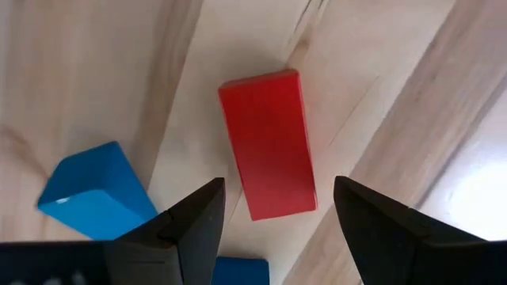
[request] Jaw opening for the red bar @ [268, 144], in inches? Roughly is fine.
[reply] 1 in
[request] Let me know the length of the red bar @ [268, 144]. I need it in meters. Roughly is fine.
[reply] 0.06 m
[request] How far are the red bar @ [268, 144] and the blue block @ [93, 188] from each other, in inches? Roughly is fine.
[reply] 3 in
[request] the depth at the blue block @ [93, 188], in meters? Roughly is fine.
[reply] 0.10 m
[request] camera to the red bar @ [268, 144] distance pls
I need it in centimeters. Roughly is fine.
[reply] 10 cm
